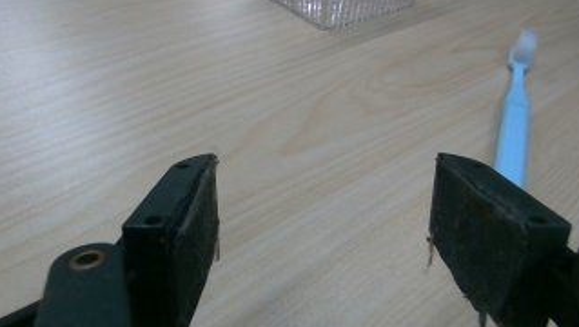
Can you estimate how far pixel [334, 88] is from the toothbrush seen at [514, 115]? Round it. 10cm
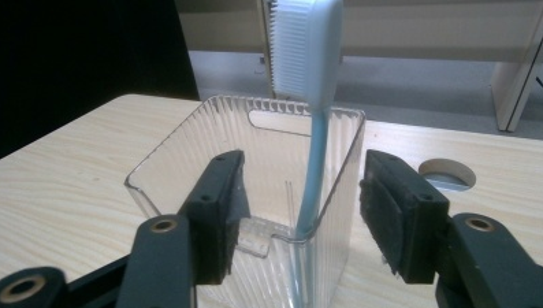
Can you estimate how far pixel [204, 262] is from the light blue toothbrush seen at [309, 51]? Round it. 6cm
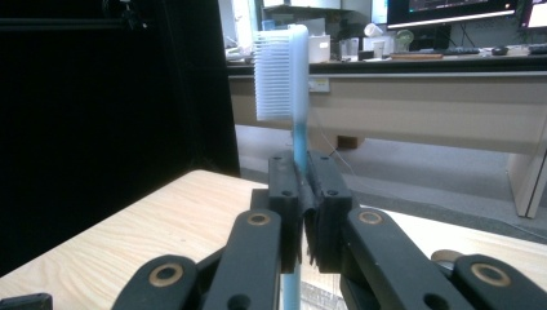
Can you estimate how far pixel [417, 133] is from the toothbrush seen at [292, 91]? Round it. 154cm
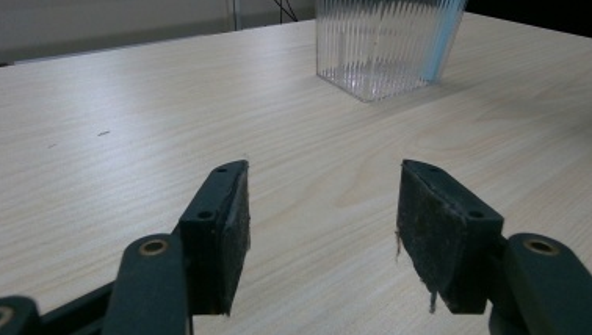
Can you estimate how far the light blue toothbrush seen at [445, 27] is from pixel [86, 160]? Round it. 29cm
